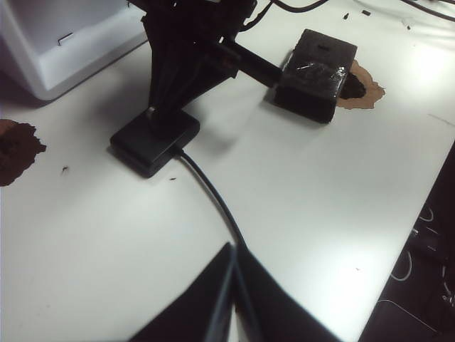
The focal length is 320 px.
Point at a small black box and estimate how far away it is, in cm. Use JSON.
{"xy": [316, 70], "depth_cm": 35.4}
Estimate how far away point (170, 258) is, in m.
0.27
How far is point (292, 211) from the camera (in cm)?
30.0
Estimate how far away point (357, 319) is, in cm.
25.5
